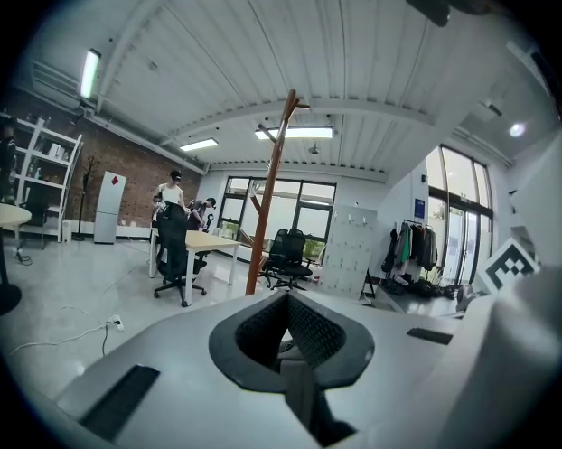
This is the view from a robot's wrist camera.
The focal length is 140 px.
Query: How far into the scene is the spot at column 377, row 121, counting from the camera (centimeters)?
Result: About 142.9 cm
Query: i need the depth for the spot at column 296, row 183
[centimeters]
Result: About 368.9 cm
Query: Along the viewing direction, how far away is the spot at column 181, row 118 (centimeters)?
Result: About 198.5 cm
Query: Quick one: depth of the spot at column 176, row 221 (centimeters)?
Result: About 117.4 cm
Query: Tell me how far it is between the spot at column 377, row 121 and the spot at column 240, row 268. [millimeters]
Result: About 3800 mm
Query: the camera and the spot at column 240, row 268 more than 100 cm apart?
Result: Yes
